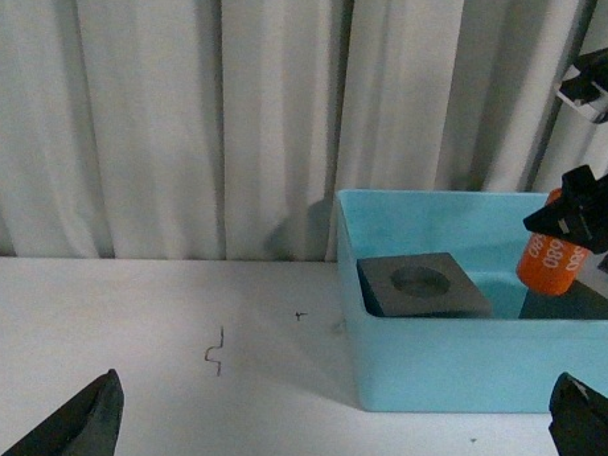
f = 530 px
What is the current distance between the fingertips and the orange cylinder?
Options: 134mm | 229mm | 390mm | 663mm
390mm
